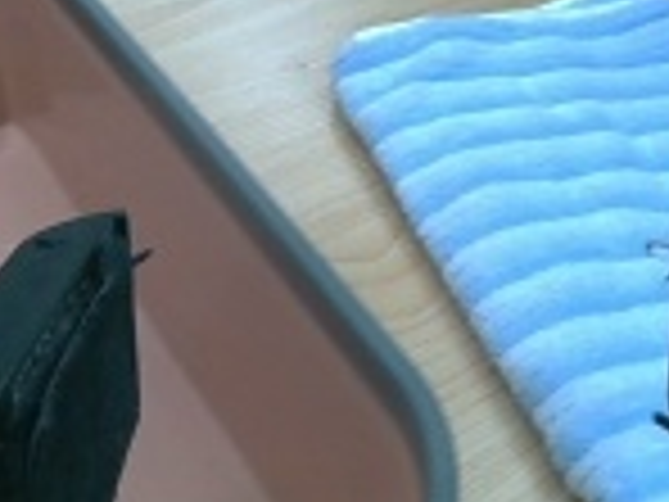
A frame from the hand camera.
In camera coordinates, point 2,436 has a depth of 0.069 meters.
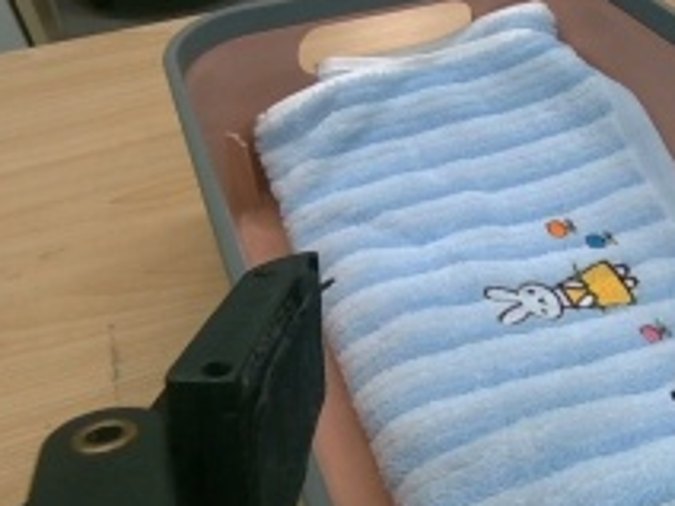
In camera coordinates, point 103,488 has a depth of 0.063 meters.
